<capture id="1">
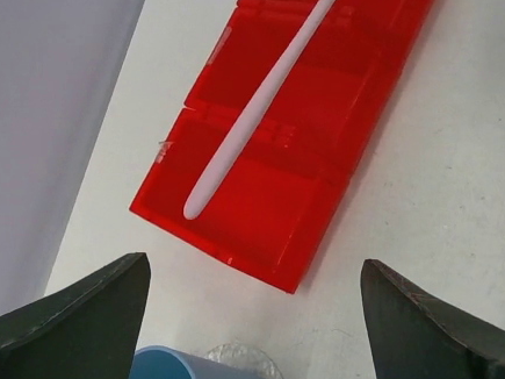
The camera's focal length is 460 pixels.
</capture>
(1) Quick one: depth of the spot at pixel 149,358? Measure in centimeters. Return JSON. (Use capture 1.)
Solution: {"value_cm": 33.2}
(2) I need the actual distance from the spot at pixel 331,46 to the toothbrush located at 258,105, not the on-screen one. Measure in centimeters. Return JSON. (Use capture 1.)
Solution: {"value_cm": 25.8}
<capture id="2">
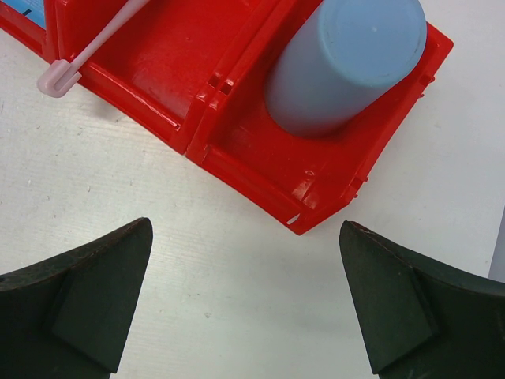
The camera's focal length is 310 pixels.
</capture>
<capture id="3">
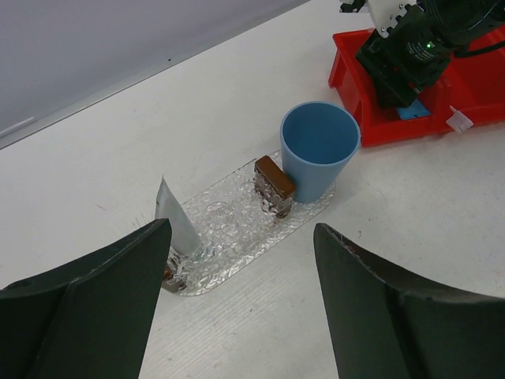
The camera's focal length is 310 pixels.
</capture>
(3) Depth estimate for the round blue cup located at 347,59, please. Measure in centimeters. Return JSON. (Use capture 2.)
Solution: {"value_cm": 16.2}
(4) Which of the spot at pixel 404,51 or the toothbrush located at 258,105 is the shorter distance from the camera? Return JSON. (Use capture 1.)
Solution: {"value": "toothbrush located at 258,105"}
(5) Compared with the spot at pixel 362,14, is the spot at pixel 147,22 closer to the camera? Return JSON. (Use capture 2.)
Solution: {"value": false}
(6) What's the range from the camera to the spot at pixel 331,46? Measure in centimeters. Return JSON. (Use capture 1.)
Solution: {"value_cm": 45.0}
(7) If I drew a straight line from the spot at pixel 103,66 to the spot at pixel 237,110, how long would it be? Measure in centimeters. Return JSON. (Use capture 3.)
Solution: {"value_cm": 25.3}
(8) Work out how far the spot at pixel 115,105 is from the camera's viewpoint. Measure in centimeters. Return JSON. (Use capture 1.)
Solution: {"value_cm": 66.6}
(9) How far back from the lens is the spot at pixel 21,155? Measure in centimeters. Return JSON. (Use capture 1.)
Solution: {"value_cm": 61.5}
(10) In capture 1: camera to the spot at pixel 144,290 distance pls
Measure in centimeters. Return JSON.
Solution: {"value_cm": 14.5}
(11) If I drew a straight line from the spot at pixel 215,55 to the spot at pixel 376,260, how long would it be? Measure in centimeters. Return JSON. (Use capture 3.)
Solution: {"value_cm": 56.5}
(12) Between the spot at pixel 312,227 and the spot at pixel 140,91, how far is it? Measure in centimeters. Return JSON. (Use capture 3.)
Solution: {"value_cm": 37.7}
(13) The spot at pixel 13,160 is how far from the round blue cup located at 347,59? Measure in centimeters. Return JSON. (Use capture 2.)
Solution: {"value_cm": 29.5}
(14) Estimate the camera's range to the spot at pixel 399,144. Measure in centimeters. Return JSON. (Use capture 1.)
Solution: {"value_cm": 42.7}
